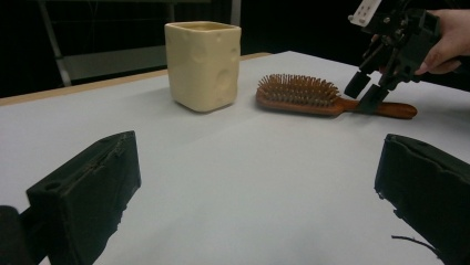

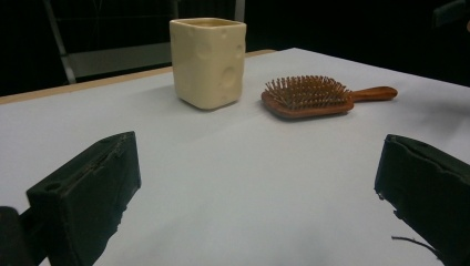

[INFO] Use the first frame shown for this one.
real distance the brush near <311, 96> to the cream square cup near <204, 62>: 15.6 centimeters
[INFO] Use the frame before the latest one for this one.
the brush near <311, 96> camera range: 34.2 centimeters
